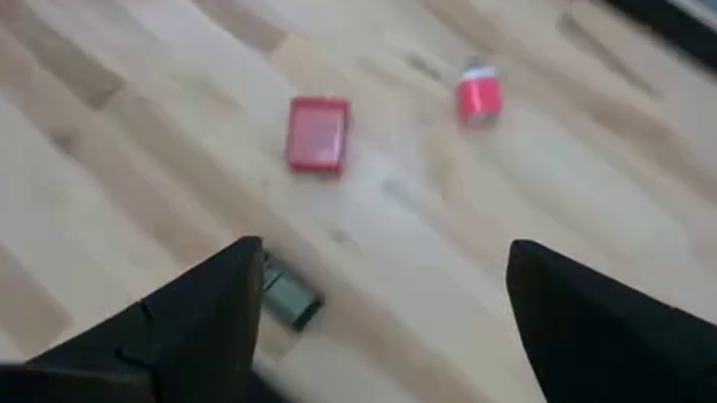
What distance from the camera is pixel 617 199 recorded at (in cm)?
42.5

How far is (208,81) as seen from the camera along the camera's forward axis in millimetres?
454

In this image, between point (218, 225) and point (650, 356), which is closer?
point (650, 356)

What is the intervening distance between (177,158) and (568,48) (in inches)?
13.58

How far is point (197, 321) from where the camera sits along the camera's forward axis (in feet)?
0.228

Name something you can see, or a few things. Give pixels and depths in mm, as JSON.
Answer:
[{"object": "red block", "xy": [316, 133], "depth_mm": 411}]

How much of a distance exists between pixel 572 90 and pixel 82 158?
1.373 feet

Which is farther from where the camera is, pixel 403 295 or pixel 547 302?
pixel 403 295

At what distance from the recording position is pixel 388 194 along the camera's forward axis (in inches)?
16.97

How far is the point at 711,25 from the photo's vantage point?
438 millimetres

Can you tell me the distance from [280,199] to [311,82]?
0.104 m

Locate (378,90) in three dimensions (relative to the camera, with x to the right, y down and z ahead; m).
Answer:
(0.017, -0.094, 0.447)

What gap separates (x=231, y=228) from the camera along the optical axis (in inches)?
16.91

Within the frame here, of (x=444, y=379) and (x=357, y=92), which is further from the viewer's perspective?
(x=357, y=92)

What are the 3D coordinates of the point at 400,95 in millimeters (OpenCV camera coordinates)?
(35, -90, 446)

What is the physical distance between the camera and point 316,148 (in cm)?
40.9

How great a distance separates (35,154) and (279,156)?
215mm

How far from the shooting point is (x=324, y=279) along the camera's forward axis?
420 millimetres
